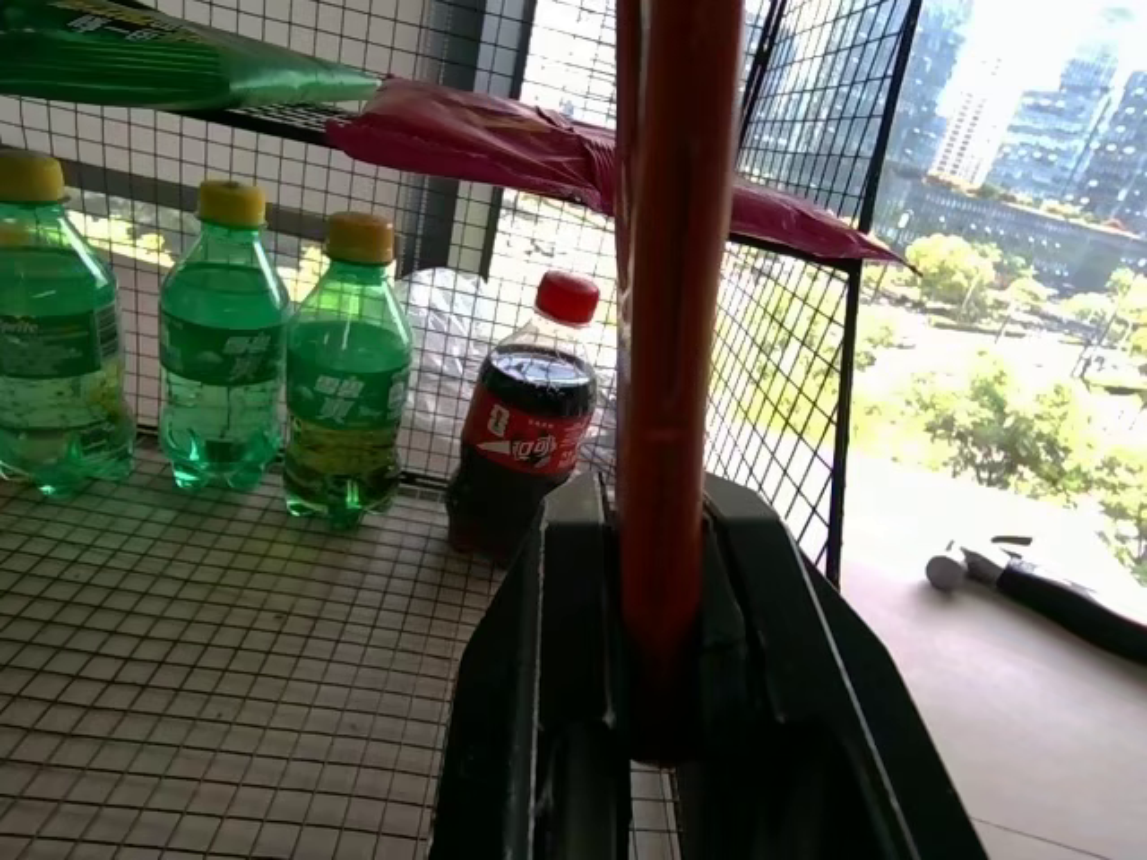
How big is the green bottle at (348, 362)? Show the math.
Real size ≈ 15.9 cm
Edges: (344, 527), (352, 214)
Size in pixels = √((352 − 344)² + (527 − 214)²) = 313 px
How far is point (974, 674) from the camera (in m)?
0.413
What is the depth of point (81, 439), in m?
0.333
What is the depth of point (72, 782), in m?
0.228
